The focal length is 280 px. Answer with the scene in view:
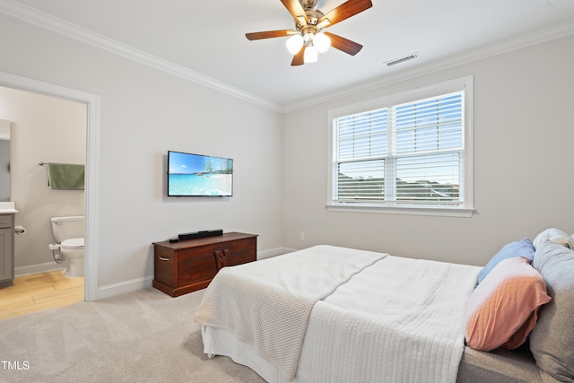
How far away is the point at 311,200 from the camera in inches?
181

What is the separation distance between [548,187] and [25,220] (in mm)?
6083

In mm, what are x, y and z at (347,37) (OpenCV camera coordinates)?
(608, -1548, 2838)

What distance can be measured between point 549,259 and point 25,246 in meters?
5.25

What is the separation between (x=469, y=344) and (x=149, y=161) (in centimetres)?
331

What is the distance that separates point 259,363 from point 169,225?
2.30 m

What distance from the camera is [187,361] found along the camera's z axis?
1833 millimetres

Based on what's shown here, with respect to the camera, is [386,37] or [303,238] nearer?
[386,37]

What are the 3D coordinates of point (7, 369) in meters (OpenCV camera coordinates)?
(-1.71, 1.09, 1.73)

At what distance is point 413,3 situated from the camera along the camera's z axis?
7.62ft

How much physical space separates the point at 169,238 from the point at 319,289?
8.02 feet

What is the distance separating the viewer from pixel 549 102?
107 inches

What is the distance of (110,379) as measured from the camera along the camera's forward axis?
1647 millimetres

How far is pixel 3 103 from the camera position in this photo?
3604 mm

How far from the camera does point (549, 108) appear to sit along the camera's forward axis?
2721 mm

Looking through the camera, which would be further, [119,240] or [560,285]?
[119,240]

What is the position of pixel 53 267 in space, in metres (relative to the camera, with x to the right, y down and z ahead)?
(-3.27, 1.07, 3.96)

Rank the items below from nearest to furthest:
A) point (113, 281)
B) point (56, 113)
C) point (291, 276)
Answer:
point (291, 276) → point (113, 281) → point (56, 113)

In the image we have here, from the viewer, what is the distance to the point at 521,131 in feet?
9.37

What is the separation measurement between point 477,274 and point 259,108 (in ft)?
12.4

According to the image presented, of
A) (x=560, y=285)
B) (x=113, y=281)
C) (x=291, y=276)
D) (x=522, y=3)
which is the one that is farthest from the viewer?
(x=113, y=281)

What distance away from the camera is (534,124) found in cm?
279

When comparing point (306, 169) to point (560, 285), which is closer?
point (560, 285)
